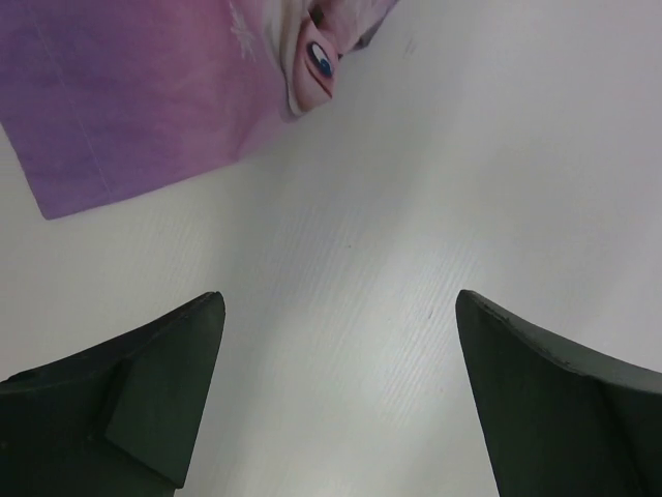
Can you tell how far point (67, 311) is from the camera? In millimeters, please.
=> The camera sees point (67, 311) at a depth of 296 millimeters.
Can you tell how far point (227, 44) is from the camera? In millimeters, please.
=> The camera sees point (227, 44) at a depth of 270 millimeters.
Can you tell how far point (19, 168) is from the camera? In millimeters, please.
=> The camera sees point (19, 168) at a depth of 276 millimeters.
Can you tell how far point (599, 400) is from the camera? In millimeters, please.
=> The camera sees point (599, 400) at a depth of 66 millimeters.
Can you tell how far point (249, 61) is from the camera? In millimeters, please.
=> The camera sees point (249, 61) at a depth of 273 millimeters.
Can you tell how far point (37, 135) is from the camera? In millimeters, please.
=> The camera sees point (37, 135) at a depth of 273 millimeters.
